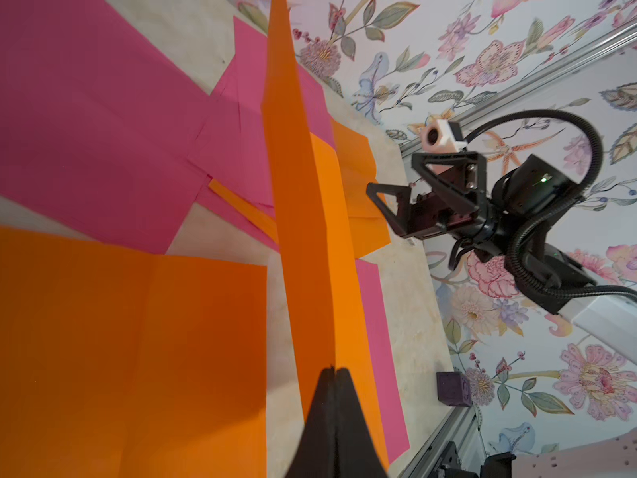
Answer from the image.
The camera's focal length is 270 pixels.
- point (477, 423) depth from viewpoint (mm): 719
- point (437, 454) depth (mm): 518
- point (135, 446) distance from point (149, 46) (mm): 355
- point (149, 46) vs point (135, 446) farther: point (149, 46)
- shallower of point (81, 243) and point (359, 62): point (81, 243)
- 3D distance between point (91, 181) and point (477, 423) (mm): 950
- viewer distance to point (91, 181) (mm): 231
- point (81, 243) ↔ point (359, 62) distance (mm): 566
